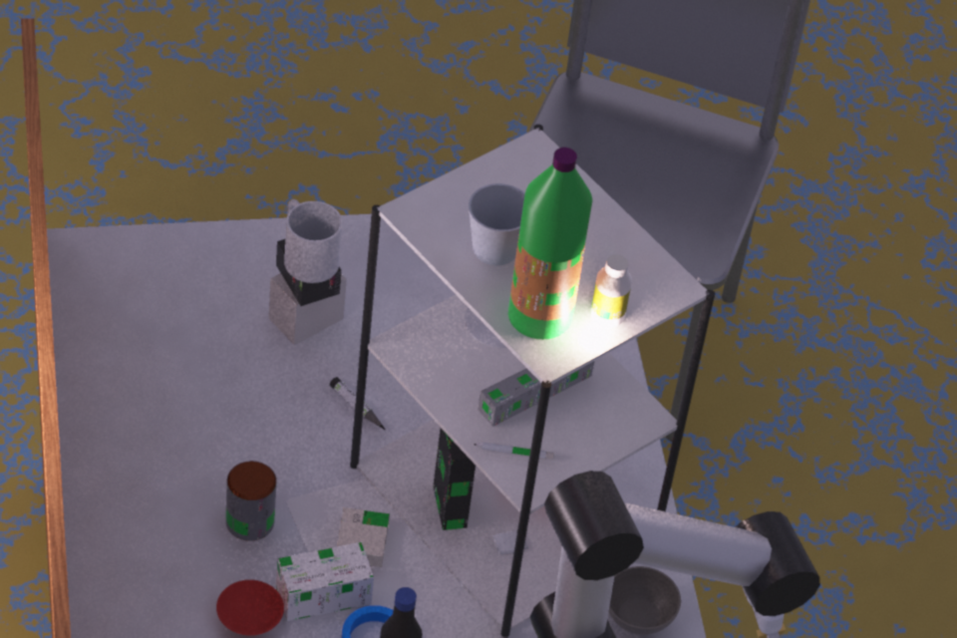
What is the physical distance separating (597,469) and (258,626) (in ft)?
1.847

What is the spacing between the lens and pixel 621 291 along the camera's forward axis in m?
3.774

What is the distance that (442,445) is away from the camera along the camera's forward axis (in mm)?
4235

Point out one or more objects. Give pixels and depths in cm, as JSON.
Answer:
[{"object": "box", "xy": [324, 581], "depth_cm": 414.0}, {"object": "marker", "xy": [351, 400], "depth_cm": 444.0}]

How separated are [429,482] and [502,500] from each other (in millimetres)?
117

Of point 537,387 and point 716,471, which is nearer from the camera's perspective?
point 537,387

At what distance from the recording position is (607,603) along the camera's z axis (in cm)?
386.5

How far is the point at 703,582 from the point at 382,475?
0.983 meters

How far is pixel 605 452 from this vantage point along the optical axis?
13.304ft

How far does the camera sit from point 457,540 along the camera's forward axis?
14.066 ft

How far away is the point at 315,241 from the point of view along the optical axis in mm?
4333

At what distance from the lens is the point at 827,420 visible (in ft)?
17.742

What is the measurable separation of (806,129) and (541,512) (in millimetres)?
1830

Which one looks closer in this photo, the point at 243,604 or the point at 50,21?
the point at 243,604

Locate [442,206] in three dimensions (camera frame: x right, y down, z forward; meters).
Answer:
(-0.051, -0.157, 3.946)

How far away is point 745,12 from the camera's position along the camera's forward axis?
16.567ft

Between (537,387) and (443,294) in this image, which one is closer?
(537,387)

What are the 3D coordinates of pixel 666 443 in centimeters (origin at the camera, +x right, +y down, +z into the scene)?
(35.5, 23.4, 533.6)
